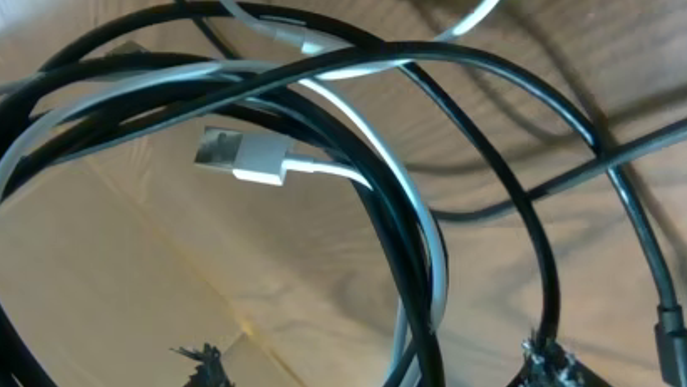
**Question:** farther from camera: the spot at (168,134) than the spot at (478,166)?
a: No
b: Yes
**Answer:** b

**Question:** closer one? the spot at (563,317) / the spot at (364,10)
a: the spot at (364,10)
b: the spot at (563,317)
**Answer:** a

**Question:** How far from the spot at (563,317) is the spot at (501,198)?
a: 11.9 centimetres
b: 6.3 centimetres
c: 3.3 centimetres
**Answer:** b

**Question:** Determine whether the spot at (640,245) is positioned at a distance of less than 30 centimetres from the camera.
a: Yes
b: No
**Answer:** a

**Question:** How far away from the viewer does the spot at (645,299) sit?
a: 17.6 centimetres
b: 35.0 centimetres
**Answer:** a

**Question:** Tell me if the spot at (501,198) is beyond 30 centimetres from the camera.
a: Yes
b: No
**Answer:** b

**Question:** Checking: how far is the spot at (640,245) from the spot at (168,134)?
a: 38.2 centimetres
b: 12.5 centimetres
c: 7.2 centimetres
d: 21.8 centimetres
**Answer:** a

